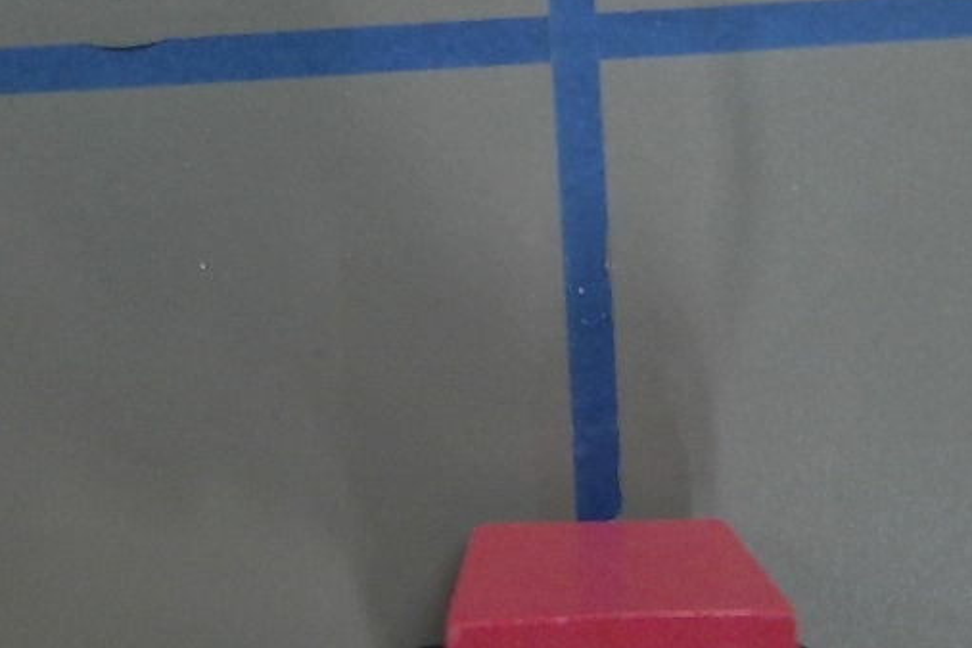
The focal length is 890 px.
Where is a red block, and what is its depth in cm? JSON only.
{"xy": [591, 593], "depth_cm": 15.5}
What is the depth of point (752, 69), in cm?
19.4
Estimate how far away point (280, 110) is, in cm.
19.5
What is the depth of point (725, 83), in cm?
19.4
